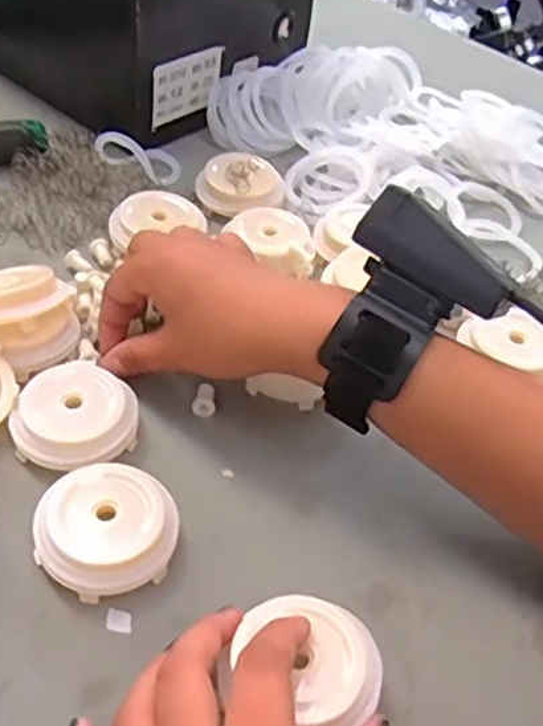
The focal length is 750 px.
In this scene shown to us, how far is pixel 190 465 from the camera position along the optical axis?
35.5 centimetres

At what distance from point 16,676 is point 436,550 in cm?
18.1

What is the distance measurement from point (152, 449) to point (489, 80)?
0.562 meters

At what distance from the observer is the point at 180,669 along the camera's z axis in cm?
24.8

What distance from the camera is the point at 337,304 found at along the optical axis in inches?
12.54

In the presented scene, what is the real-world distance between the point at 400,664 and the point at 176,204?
0.967ft

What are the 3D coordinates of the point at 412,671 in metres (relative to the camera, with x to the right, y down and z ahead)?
(0.054, 0.119, 0.296)

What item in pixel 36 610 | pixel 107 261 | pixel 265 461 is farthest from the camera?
pixel 107 261

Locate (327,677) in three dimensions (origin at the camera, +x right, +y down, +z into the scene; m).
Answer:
(0.020, 0.110, 0.267)

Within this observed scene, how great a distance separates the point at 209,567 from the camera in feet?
1.057

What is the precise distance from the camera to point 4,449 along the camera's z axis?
34.7cm

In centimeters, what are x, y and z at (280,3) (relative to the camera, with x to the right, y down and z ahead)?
(0.7, -29.7, 61.9)

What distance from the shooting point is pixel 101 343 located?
0.391 m

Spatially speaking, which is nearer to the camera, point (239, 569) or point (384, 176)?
point (239, 569)

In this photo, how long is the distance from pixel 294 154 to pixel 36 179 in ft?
0.609

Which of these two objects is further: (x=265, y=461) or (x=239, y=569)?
(x=265, y=461)

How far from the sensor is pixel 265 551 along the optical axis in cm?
32.9

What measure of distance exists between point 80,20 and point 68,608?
0.460 m

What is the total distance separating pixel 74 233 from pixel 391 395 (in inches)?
9.76

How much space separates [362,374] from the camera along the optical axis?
30.8cm

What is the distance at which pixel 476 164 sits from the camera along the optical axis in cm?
55.7

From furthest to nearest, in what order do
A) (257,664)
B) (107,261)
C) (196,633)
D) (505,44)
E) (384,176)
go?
1. (505,44)
2. (384,176)
3. (107,261)
4. (196,633)
5. (257,664)

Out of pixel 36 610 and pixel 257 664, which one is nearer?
pixel 257 664
